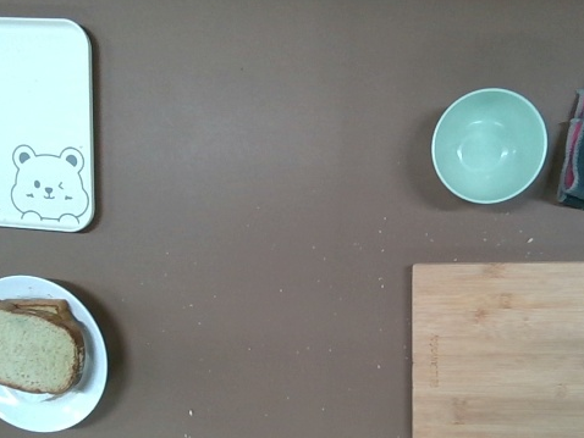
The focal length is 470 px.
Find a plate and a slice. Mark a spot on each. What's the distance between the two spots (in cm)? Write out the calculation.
Plate: pixel (34, 416), depth: about 67.1 cm
Slice: pixel (27, 345), depth: about 61.4 cm
Offset across the image: about 11.2 cm
Depth offset = 67.1 - 61.4 = 5.7 cm
Total distance = sqrt(offset across the image^2 + depth offset^2) = sqrt(11.2^2 + 5.7^2) = 12.6 cm
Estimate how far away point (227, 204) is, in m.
0.609
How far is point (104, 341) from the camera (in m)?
0.666
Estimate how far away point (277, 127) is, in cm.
58.5
